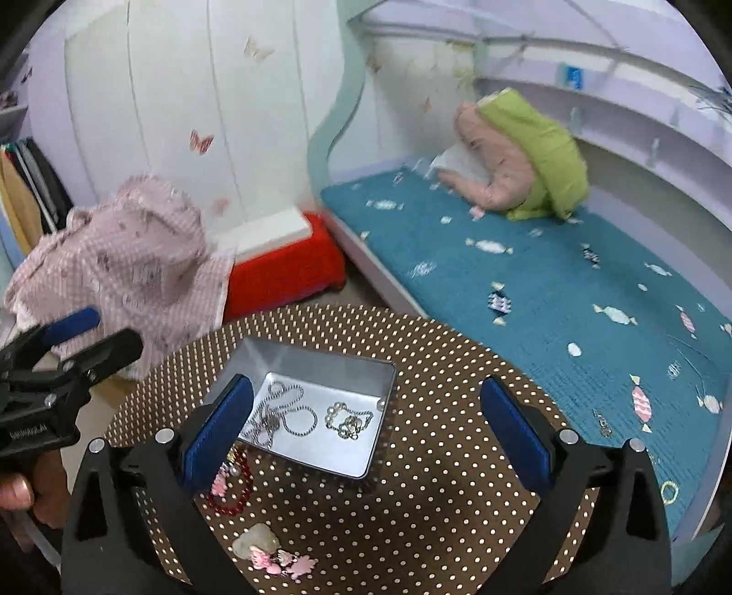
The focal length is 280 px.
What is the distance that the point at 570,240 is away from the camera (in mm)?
910

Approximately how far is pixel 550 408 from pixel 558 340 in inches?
19.14

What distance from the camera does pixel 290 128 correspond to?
1165 millimetres

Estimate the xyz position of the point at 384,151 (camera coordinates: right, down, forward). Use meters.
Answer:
(0.105, -0.825, 1.440)

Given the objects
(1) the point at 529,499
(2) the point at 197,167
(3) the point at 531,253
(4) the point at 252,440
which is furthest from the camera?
(2) the point at 197,167

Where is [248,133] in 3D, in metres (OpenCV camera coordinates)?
(-0.556, -0.778, 1.089)

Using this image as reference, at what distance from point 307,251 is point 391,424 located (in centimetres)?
107.2

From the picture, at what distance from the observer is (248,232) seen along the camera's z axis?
126.7 cm

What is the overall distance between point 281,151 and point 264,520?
4.676 feet

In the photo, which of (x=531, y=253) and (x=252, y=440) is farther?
(x=531, y=253)

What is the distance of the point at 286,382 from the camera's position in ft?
0.927

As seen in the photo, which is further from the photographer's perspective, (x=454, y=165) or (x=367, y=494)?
(x=454, y=165)

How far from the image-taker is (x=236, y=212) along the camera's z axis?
1299 mm

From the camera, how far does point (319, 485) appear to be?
202 millimetres

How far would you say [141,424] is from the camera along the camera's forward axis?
9.48 inches

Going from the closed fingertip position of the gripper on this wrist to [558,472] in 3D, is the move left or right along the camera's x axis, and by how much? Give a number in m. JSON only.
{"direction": "right", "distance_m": 0.050}

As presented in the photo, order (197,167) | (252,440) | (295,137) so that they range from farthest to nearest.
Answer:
(295,137) → (197,167) → (252,440)

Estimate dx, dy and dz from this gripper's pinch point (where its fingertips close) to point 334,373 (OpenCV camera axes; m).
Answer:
(-0.029, 0.032, 0.119)

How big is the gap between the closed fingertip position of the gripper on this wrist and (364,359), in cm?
9.0

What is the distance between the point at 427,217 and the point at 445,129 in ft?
2.801

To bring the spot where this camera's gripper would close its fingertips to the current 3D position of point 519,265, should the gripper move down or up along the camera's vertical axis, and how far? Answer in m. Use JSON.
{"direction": "up", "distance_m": 0.144}

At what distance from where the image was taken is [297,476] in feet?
0.684

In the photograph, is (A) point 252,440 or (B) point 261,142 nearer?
(A) point 252,440

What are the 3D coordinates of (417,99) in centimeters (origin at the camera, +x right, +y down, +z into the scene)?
(29.2, -112.9, 129.8)

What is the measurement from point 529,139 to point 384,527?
1.267m

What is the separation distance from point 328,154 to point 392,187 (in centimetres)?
37.1

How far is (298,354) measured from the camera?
0.241 meters
